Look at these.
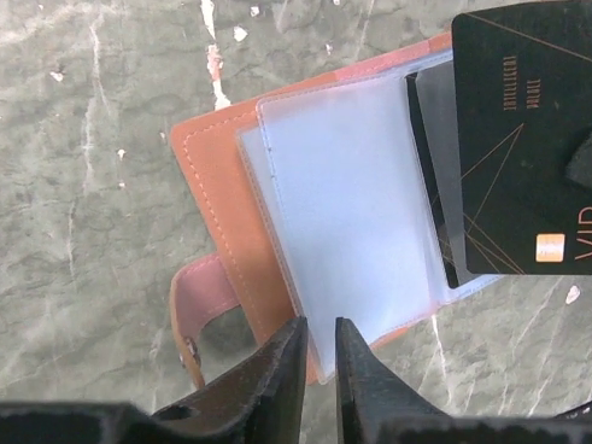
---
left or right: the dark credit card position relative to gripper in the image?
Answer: Right
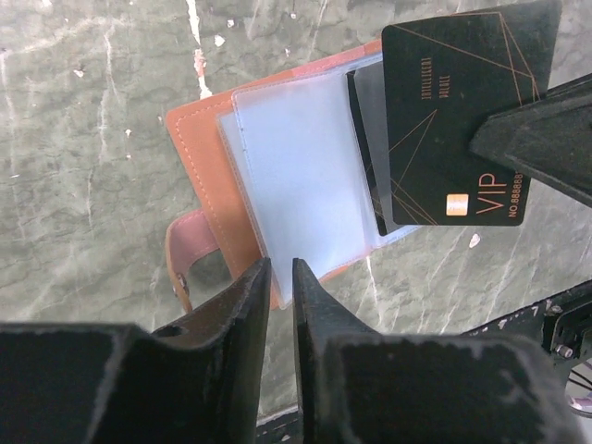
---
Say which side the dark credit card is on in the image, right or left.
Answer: Right
